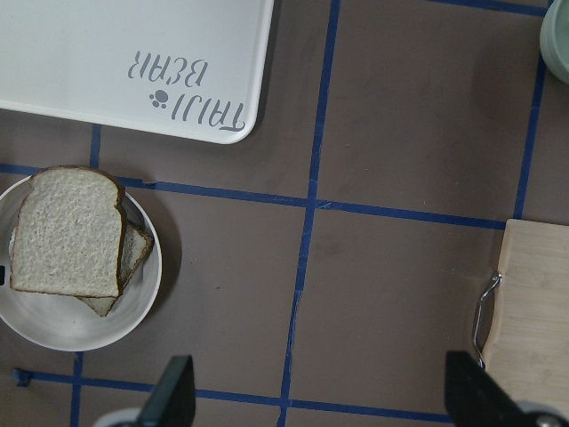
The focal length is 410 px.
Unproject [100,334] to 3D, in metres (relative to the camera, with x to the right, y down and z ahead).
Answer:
(-0.211, 0.136, 0.467)

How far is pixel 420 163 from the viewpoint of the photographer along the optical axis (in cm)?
46.5

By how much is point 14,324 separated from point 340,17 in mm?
491

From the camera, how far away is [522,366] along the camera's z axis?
0.47 metres

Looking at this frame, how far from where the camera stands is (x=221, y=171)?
0.46 m

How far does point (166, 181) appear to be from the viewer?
46.4 cm

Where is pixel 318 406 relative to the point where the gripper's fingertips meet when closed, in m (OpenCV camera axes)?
(0.027, 0.171, 0.332)

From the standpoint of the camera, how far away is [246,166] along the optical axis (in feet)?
1.52

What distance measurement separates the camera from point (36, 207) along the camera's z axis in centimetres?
42.1

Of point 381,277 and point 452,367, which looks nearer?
point 452,367

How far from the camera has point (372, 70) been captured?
0.45 meters

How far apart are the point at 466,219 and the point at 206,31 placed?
356mm

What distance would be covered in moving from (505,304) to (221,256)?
326 millimetres

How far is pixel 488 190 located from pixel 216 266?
32.1 centimetres

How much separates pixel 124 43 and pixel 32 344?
0.36 m

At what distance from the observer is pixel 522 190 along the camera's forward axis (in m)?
0.47

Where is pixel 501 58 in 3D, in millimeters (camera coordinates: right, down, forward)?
(238, -171, 455)

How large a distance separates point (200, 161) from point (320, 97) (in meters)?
0.15

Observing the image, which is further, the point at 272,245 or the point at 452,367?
the point at 272,245

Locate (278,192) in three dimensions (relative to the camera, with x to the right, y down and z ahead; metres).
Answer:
(-0.009, -0.024, 0.466)

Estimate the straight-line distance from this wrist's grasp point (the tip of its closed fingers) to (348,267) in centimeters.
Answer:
32.1

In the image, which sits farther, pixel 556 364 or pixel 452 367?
pixel 556 364

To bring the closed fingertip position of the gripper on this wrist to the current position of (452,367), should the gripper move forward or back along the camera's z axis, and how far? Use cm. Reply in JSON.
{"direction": "back", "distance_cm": 2.1}

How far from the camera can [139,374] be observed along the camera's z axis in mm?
485

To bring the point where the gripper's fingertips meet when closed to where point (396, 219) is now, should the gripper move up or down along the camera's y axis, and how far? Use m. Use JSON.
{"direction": "up", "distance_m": 0.051}
